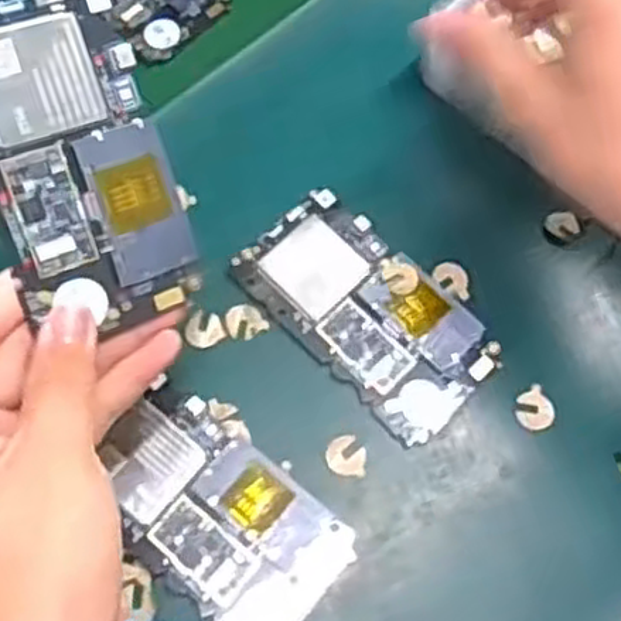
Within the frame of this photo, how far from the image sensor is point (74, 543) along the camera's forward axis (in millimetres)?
305

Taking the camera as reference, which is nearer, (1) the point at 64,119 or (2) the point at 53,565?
(2) the point at 53,565

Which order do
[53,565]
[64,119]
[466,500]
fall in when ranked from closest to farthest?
[53,565] < [64,119] < [466,500]

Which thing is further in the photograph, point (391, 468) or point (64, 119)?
point (391, 468)

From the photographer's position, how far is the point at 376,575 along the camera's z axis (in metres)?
0.421

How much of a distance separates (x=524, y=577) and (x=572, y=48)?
0.225 m

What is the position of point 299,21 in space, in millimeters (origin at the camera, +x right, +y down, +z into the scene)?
(-6, -162, 525)

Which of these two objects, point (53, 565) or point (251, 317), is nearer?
point (53, 565)

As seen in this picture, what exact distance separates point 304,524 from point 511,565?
0.298 ft

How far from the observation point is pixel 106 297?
1.175ft

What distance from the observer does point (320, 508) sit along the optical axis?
0.426 m

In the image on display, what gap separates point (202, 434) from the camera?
43.8 centimetres

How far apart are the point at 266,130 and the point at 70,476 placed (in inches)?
10.72

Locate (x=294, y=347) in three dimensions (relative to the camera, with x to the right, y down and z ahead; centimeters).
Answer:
(-0.7, 1.7, 45.7)

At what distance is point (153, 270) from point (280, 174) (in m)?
0.186

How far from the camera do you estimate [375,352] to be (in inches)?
17.89

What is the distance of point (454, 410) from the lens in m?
0.448

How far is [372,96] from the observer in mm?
532

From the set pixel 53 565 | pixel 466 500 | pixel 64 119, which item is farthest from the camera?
pixel 466 500

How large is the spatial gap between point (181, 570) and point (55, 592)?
0.124 metres

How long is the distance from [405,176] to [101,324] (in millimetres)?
238

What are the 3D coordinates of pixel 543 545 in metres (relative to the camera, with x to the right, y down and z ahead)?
(0.102, 0.102, 0.427)

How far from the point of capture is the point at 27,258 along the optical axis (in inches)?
13.57
